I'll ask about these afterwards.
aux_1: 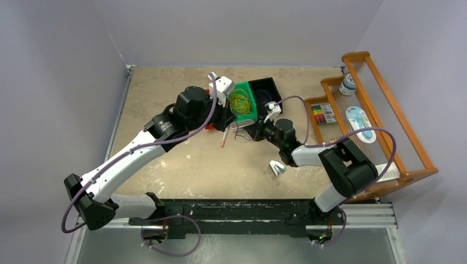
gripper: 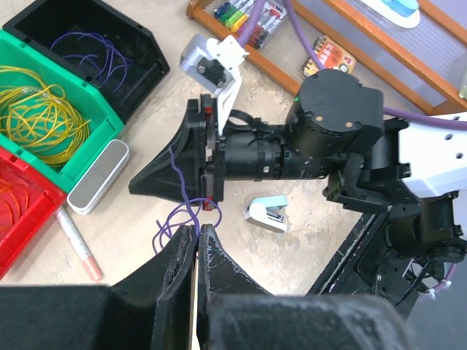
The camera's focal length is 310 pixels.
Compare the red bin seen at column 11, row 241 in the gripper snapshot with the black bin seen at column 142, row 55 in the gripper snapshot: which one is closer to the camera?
The red bin is closer to the camera.
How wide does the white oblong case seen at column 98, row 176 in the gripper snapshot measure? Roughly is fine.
Something like 35 mm.
